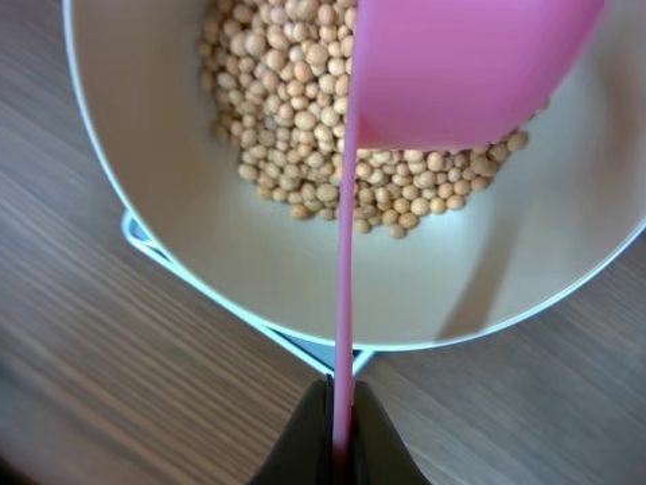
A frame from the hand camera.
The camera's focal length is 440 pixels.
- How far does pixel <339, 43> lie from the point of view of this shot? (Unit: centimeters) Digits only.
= 15.1
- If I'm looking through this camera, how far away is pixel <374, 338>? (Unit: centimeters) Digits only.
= 13.3
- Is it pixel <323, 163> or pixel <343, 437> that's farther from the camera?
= pixel <323, 163>
